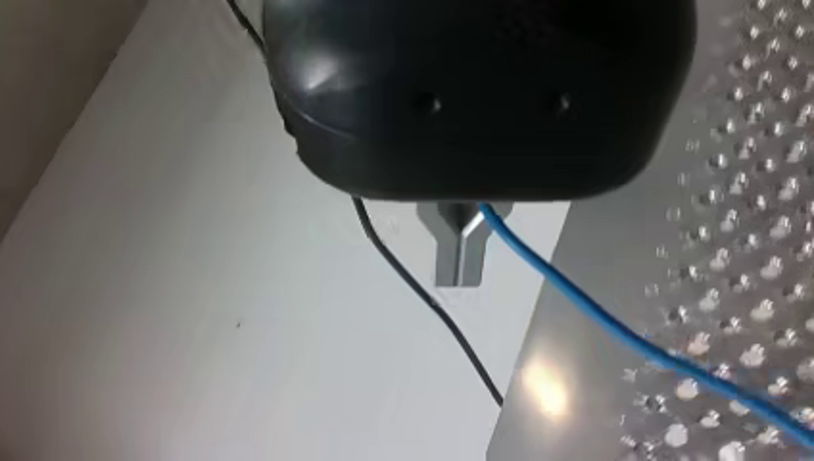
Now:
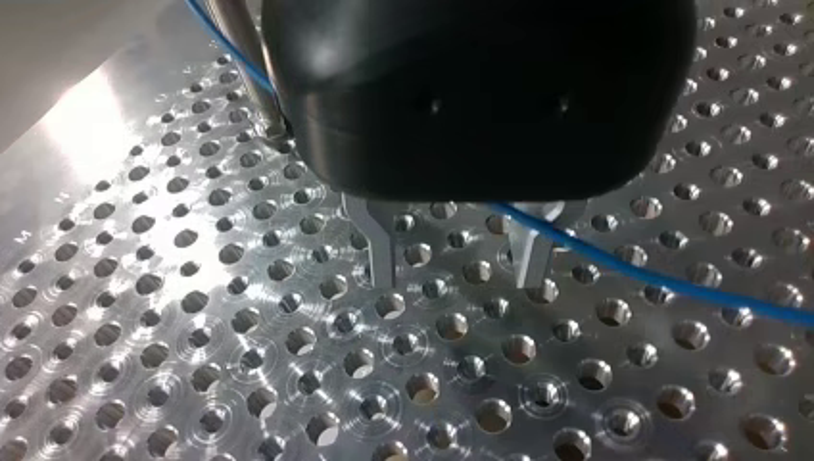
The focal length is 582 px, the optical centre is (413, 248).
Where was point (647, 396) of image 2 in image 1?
out of view
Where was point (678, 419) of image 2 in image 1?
out of view
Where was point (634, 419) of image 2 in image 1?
out of view
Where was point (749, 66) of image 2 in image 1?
out of view
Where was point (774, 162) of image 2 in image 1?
out of view
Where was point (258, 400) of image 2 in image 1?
out of view
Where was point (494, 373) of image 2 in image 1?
out of view
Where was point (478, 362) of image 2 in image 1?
out of view
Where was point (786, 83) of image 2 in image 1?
out of view
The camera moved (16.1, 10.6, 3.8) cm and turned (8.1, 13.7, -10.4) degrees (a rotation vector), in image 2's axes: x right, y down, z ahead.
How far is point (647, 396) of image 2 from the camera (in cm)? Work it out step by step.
Same point in image 1: out of view, so can't triangulate
Depth by eye ~ 14.8 cm
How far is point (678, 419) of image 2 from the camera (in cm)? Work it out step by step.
Same point in image 1: out of view, so can't triangulate
Depth by eye ~ 14.4 cm
